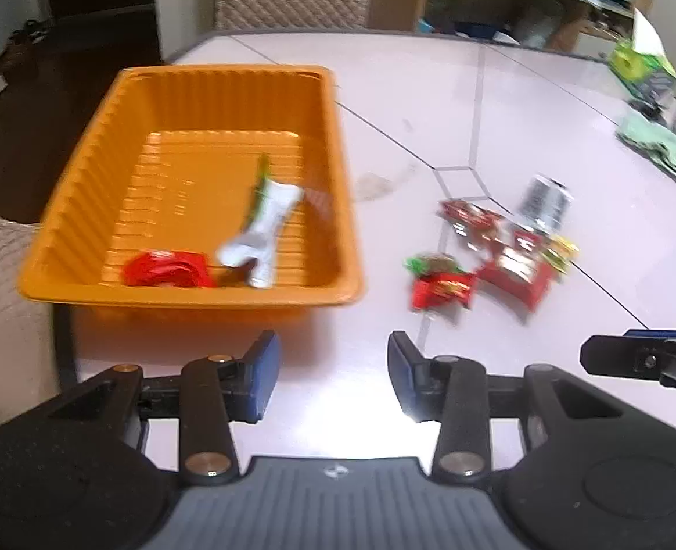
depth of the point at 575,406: 0.079 metres
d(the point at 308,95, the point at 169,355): 0.276 metres
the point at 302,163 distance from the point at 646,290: 0.369 metres
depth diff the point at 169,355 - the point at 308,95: -0.123 metres
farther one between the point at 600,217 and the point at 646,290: the point at 600,217
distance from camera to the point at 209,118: 0.404 metres
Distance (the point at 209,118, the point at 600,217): 0.432 metres
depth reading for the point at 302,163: 0.396 metres
